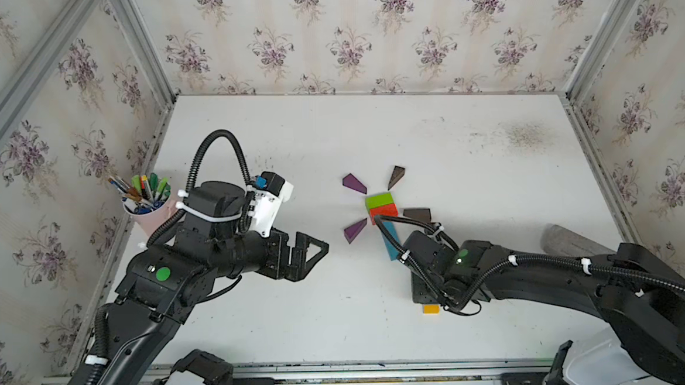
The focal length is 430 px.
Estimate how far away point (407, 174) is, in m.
1.05
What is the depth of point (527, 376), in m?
0.76
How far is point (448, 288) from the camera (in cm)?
63.4
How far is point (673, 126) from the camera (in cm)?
91.3
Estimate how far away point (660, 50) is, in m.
0.95
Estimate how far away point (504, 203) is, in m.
1.00
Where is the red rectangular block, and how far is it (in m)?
(373, 201), 1.005 m
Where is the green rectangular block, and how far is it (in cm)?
(379, 200), 99.9 cm
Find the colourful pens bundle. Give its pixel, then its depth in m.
(143, 193), 0.902 m
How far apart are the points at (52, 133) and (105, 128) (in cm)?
19.3
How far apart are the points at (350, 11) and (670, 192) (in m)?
0.83
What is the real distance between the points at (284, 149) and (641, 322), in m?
0.85
